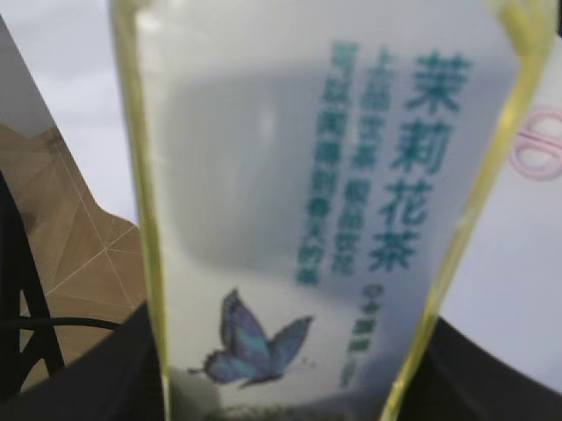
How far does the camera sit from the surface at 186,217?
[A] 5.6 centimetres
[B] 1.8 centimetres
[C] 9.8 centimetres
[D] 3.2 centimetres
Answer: A
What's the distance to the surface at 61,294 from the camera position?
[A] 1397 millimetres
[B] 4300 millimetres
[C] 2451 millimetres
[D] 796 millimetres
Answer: A
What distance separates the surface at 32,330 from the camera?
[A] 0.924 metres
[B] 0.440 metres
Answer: B
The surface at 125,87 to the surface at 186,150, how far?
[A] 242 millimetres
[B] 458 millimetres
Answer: B
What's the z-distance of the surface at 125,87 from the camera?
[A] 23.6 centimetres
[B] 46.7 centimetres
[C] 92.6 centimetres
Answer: B
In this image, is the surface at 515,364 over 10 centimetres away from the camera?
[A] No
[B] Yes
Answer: B
